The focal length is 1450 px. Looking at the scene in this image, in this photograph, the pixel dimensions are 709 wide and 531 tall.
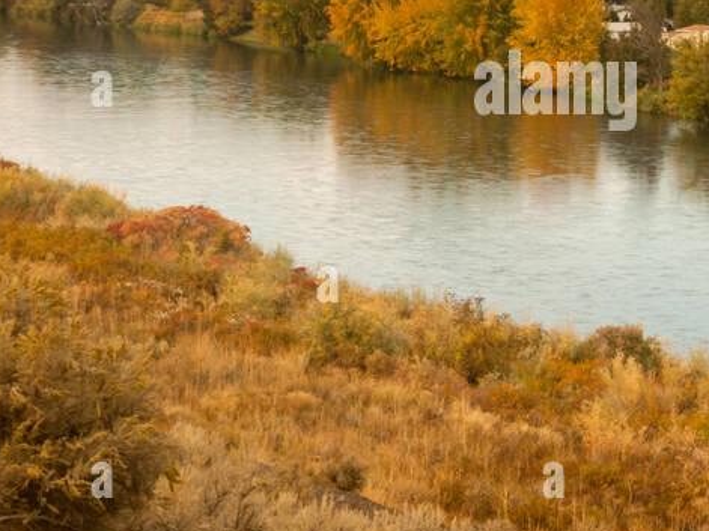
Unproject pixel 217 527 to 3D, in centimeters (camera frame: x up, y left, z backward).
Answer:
(-141, 72, -815)

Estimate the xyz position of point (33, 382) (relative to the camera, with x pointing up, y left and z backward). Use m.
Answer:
(-0.64, 1.75, -8.44)

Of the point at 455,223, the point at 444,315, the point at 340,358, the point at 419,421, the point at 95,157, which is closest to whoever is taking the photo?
the point at 419,421

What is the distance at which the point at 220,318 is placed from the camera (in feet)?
72.6

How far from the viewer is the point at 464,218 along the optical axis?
132 feet

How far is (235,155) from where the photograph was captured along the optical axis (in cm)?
4924

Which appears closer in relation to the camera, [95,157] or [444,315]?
[444,315]

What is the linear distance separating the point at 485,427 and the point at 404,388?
7.01ft

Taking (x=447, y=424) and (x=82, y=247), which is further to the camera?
(x=82, y=247)

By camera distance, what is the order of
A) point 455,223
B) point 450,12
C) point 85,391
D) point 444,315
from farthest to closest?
1. point 450,12
2. point 455,223
3. point 444,315
4. point 85,391

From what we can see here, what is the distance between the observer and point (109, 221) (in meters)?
32.5

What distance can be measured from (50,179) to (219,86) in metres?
31.7

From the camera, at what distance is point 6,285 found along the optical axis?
911cm

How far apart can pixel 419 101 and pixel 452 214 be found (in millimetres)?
26277

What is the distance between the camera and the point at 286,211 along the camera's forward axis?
40282 millimetres

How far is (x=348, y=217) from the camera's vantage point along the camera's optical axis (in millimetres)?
39779

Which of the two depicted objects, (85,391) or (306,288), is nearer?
(85,391)

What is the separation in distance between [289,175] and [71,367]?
37520mm

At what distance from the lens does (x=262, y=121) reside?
5791 cm

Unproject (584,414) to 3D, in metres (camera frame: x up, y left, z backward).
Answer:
(-1.89, -2.91, -18.39)

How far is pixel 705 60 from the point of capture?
61.1 meters

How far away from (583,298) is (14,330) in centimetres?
2380

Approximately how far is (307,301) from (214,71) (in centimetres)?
5242
